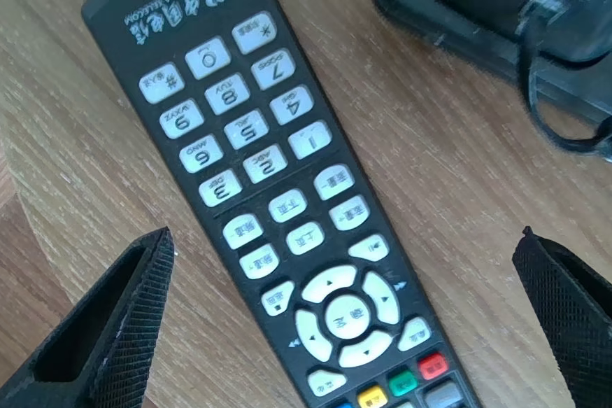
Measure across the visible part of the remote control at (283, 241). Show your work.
Real size ≈ 4.8 cm
Endpoints: (231, 272), (373, 191)
Size in pixels = √((373 − 231)² + (272 − 191)²) = 163 px
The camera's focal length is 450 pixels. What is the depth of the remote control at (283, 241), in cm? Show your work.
Depth = focal length × real size / size in pixels = 450 × 4.8 / 163 = 13.3 cm
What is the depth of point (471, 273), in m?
0.151
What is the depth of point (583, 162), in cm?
14.9
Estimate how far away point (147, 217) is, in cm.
14.5
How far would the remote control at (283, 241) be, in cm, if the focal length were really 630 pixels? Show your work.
Depth = focal length × real size / size in pixels = 630 × 4.8 / 163 = 18.6 cm
